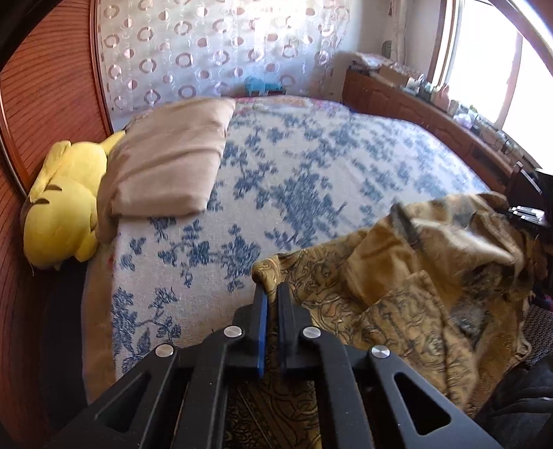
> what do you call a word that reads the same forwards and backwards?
it's called a palindrome.
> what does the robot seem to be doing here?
handling or folding fabric on a bed
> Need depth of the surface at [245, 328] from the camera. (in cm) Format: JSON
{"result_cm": 7.6}
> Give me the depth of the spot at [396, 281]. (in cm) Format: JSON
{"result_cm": 11.7}
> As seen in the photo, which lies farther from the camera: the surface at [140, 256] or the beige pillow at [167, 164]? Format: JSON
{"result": "beige pillow at [167, 164]"}
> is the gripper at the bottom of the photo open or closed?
it looks closed
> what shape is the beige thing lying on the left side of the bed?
it's roughly rectangular.
